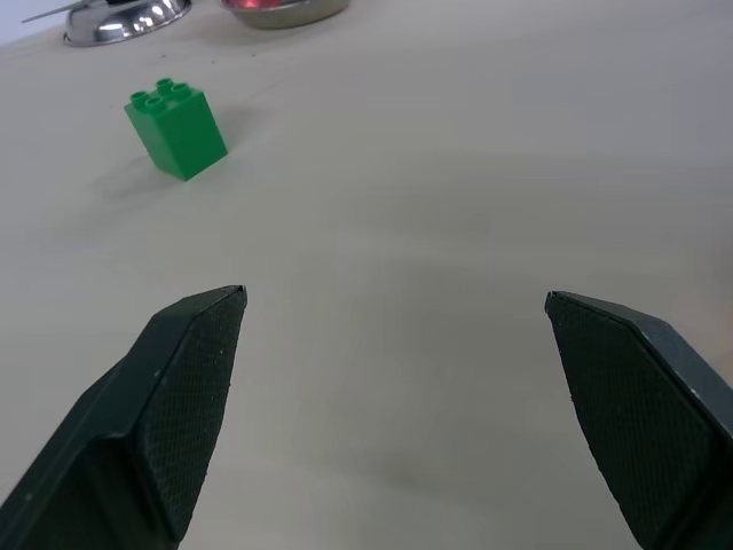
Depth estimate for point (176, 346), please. 6.7cm
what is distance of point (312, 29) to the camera 37.9cm
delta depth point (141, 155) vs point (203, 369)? 19.2cm
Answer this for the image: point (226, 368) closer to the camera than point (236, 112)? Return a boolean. true
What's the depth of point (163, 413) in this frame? 6.3cm
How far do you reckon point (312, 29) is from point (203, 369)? 37.8cm
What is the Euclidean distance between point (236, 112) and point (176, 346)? 25.2cm
